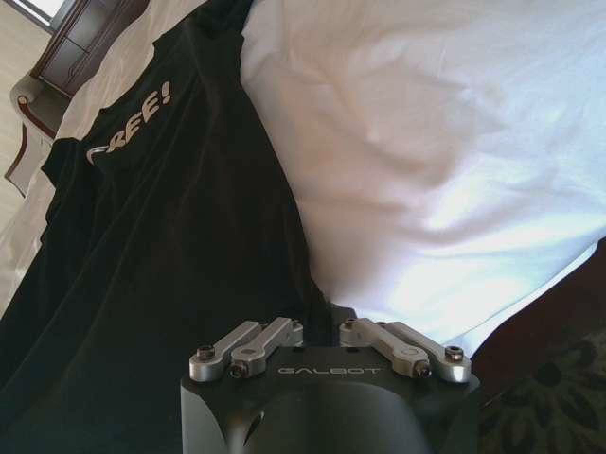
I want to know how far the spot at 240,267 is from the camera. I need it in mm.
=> 254 mm
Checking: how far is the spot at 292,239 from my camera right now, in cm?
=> 23.7 cm
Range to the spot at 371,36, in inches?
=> 10.2 in
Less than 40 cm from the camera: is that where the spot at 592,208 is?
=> yes
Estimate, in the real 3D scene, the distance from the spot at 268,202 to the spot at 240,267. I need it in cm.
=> 4.9 cm
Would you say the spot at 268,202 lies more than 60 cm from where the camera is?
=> no
